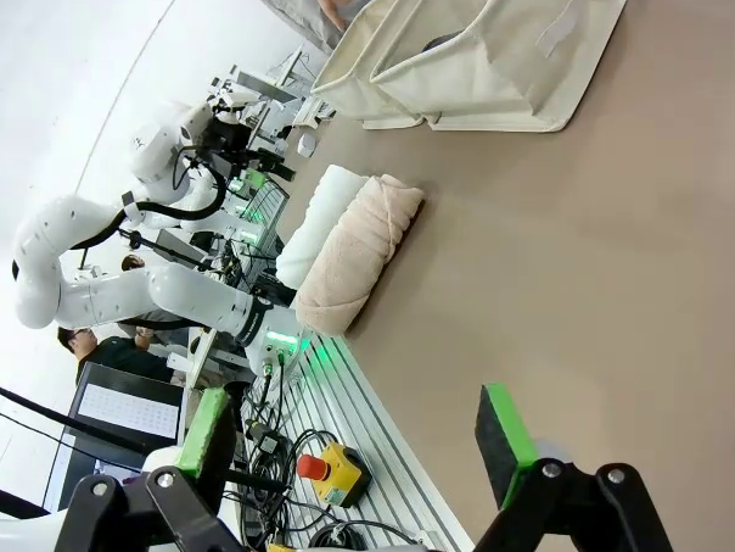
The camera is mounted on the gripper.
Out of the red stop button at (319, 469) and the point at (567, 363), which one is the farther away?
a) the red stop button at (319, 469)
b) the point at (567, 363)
a) the red stop button at (319, 469)
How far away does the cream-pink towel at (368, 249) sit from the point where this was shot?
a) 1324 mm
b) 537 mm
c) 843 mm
b) 537 mm
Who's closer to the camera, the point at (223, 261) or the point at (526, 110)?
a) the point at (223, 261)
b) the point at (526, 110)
b) the point at (526, 110)
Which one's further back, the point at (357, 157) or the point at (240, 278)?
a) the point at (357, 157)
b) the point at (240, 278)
b) the point at (240, 278)
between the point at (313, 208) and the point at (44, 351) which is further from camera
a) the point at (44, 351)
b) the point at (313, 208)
a) the point at (44, 351)
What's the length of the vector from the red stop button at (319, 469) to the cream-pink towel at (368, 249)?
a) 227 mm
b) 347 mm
b) 347 mm
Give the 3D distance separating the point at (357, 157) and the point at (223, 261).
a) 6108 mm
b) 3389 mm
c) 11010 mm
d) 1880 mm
d) 1880 mm
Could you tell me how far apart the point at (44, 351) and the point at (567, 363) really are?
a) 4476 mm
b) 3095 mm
a) 4476 mm
